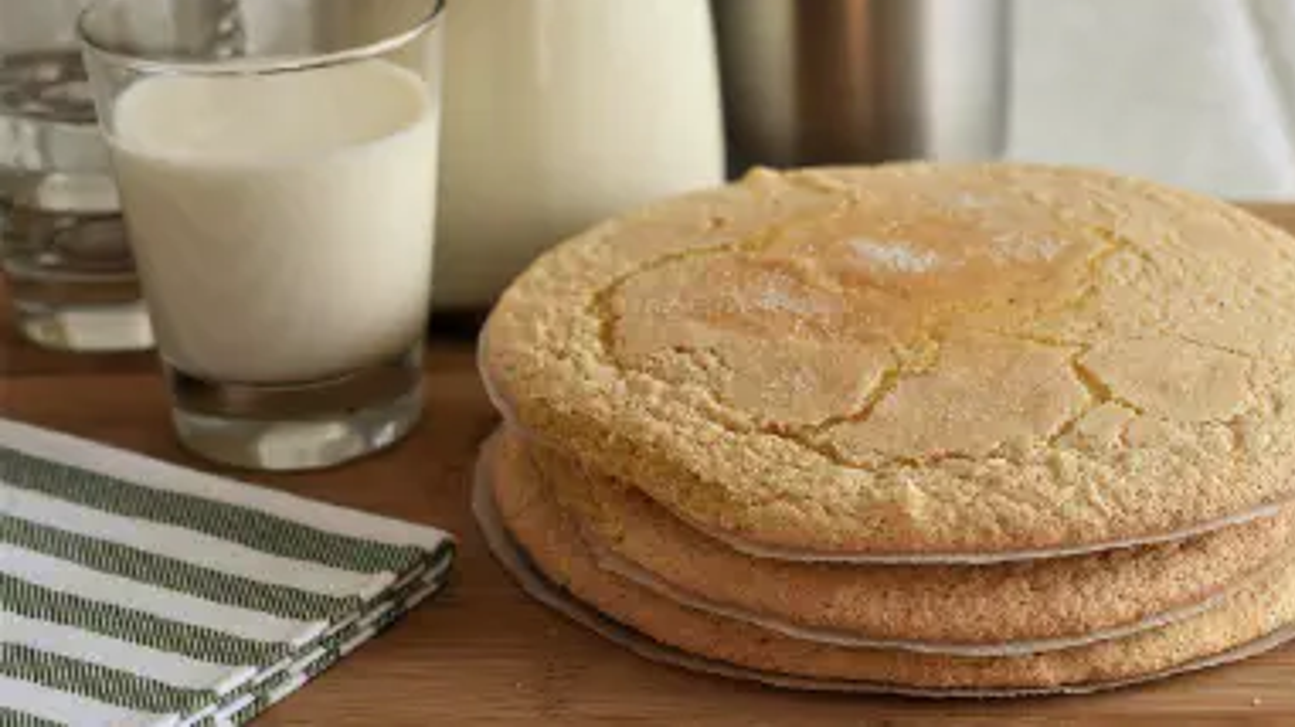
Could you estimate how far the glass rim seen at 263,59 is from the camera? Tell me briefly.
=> 786 mm.
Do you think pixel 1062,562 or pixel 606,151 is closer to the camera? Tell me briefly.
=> Pixel 1062,562 is closer to the camera.
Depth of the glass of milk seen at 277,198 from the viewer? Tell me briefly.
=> Estimated at 800 mm.
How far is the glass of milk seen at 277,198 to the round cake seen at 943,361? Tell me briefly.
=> The distance is about 150 mm.
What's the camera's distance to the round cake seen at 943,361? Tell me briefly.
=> About 772 mm from the camera.
